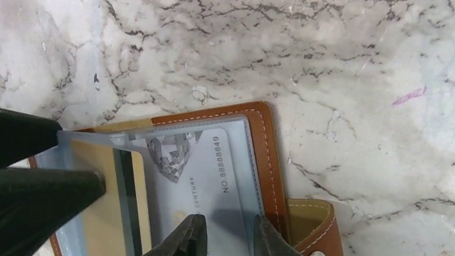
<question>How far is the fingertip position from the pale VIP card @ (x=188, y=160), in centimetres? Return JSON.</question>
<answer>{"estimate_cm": 3.5}</answer>
